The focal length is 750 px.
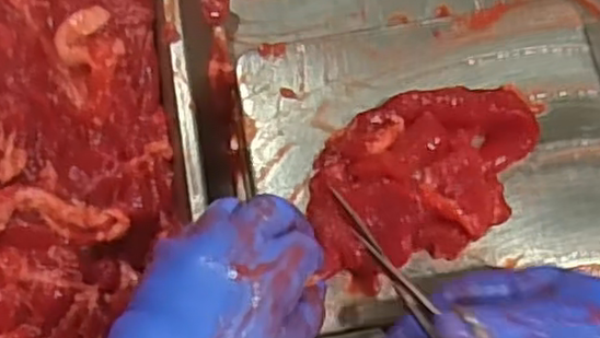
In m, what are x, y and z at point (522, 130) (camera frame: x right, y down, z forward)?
(0.132, -0.023, 0.452)

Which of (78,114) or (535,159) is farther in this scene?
(78,114)

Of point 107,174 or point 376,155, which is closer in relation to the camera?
point 376,155

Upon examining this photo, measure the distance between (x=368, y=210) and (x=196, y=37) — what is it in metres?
0.242

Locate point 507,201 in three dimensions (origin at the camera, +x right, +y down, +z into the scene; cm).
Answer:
(12.4, 2.0, 45.3)

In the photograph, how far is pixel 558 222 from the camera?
45.2cm

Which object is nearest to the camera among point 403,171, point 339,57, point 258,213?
point 258,213

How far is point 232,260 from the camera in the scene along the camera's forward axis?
356 millimetres

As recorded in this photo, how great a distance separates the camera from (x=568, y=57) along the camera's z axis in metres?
0.486

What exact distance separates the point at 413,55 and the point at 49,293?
31.1 cm

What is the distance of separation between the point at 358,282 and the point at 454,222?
6.5cm

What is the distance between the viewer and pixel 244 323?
1.151 feet

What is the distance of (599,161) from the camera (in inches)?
18.13

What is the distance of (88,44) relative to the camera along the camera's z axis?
57.5 cm

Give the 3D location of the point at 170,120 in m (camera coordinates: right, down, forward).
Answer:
(-0.099, -0.037, 0.572)

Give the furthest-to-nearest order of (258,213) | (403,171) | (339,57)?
(339,57) → (403,171) → (258,213)

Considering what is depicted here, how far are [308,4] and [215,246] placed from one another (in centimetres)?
33.8

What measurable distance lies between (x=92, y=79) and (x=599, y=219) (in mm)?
370

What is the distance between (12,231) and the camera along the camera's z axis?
540 mm

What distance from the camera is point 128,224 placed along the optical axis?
21.95 inches

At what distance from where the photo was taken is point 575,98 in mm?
478

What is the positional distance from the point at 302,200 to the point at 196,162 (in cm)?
11.6
